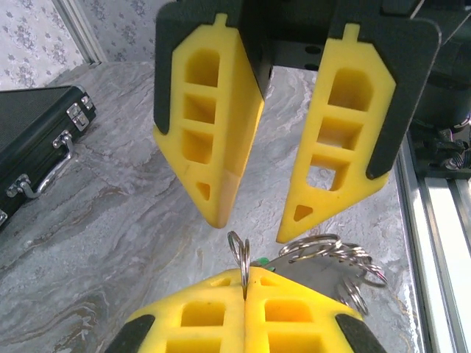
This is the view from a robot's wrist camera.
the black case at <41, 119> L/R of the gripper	Left
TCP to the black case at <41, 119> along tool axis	33.9 cm
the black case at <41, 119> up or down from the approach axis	Down
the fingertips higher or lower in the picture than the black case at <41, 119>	Lower
